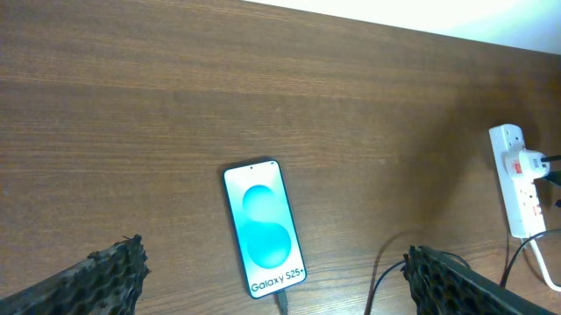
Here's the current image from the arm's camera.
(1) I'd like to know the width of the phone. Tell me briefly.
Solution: The real-world width of the phone is close to 72 mm.
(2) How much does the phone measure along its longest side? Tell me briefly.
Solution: From one end to the other, the phone is roughly 157 mm.
